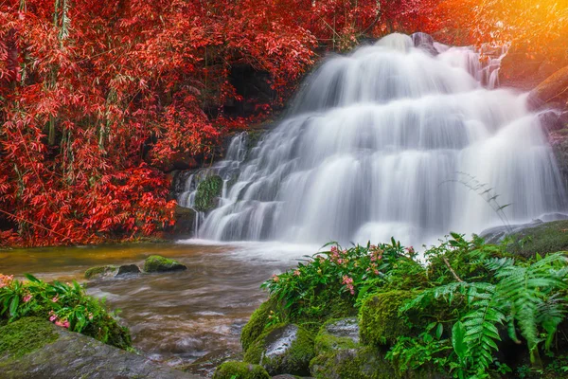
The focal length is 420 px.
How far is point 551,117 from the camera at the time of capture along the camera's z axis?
961 cm

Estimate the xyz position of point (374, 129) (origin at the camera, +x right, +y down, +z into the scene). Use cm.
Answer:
(276, -183, 1277)

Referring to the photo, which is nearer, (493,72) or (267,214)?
(267,214)

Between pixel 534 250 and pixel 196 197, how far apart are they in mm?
10090

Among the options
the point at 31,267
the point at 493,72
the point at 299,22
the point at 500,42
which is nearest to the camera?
the point at 31,267

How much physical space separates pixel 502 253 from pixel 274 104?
15.9m

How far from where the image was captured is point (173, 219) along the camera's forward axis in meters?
12.0

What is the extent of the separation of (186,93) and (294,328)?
489 inches

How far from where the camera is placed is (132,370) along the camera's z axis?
193cm

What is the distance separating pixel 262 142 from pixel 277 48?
3472mm

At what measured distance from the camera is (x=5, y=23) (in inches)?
380

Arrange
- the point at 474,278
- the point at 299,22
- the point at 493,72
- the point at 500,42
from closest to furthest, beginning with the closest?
the point at 474,278, the point at 500,42, the point at 493,72, the point at 299,22

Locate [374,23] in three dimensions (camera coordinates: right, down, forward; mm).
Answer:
(4382, -8053, 20281)

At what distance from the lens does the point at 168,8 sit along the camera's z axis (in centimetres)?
1179

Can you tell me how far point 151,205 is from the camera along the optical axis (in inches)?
467

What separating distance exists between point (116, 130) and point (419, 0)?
56.6ft

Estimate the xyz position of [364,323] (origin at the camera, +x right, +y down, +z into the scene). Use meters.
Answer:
(0.49, 0.80, 2.51)

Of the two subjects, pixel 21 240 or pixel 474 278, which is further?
pixel 21 240

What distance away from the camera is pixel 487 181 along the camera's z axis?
31.0ft

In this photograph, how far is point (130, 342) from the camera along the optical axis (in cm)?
311

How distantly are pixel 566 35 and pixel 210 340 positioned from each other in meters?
10.4

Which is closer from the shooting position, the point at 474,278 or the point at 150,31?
the point at 474,278

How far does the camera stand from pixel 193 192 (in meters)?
13.2
